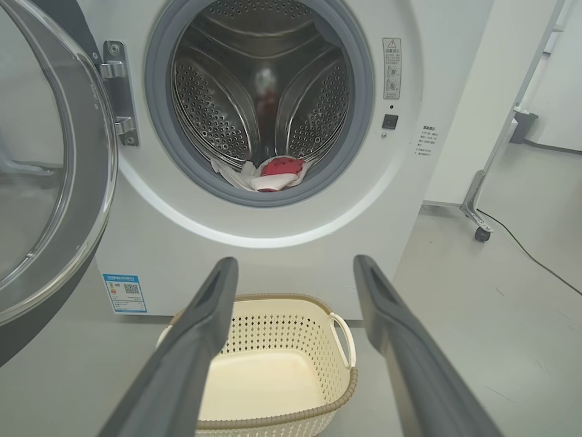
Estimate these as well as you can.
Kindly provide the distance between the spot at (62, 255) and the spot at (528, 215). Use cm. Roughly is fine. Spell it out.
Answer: One hundred eighty-five centimetres
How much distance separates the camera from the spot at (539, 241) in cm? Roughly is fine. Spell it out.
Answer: One hundred twenty-four centimetres
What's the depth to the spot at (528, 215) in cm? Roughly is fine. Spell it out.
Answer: One hundred forty-seven centimetres
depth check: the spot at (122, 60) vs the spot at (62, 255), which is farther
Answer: The spot at (122, 60)
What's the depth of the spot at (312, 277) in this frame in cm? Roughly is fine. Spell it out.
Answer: Fifty-eight centimetres
